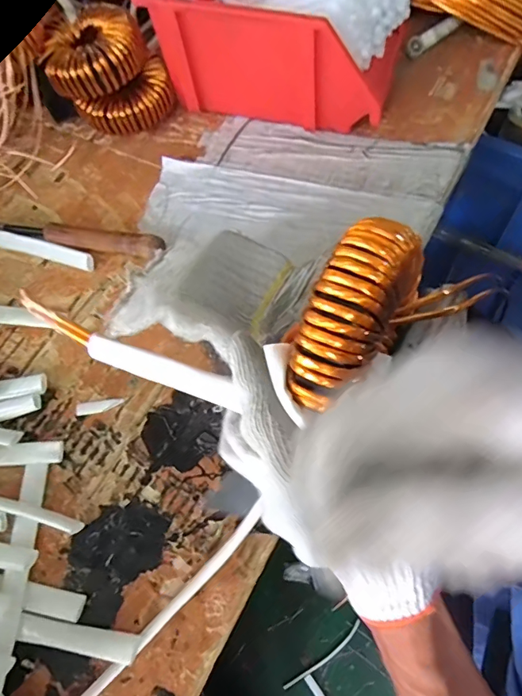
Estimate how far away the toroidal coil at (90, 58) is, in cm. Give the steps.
Endpoints: (46, 54), (148, 53)
Actual size: about 10.8 cm
Apparent size = sqrt((148 - 46)^2 + (54 - 53)^2) = 102 px
Focal length: about 450 px
Distance = focal length * actual size / apparent size = 450 * 10.8 / 102 = 47.6 cm
